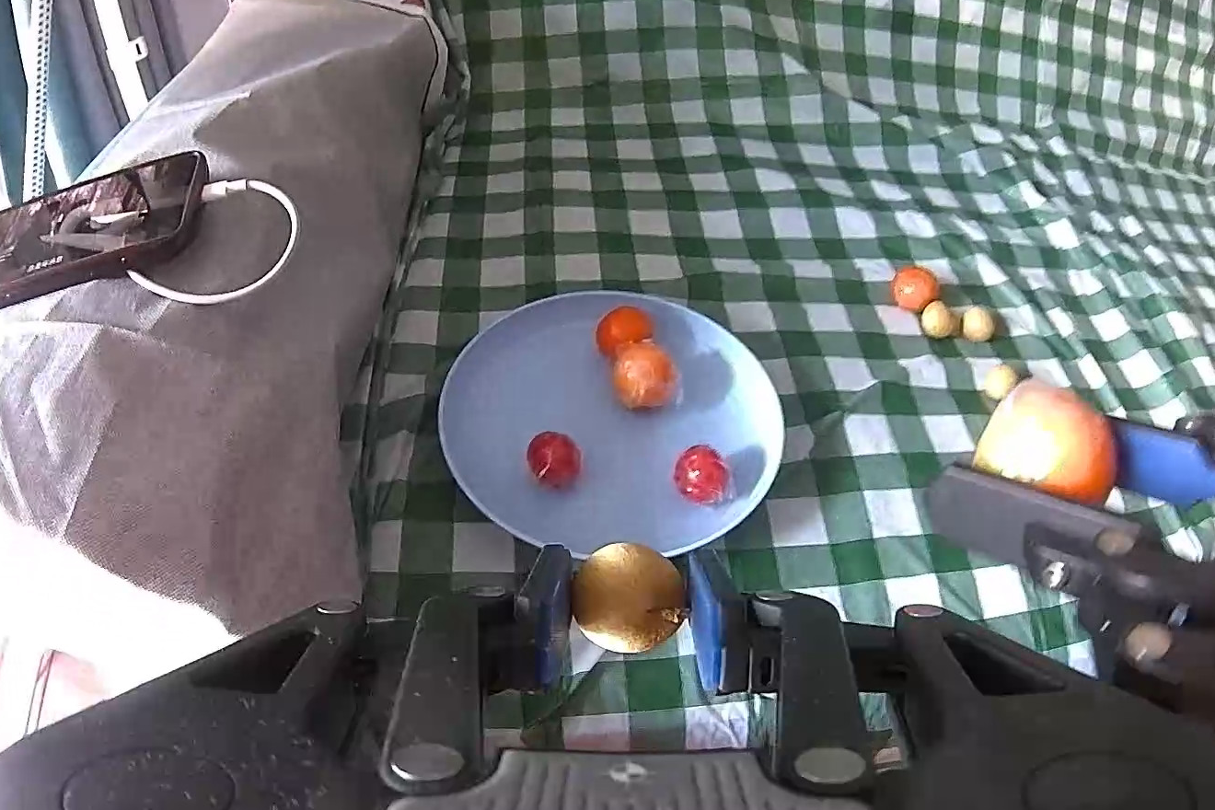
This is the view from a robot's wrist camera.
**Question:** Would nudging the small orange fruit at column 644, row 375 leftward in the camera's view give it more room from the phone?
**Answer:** no

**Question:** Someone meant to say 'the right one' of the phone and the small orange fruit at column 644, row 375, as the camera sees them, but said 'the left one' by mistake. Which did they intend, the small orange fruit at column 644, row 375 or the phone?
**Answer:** the small orange fruit

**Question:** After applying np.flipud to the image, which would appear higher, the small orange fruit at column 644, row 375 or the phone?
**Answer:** the small orange fruit

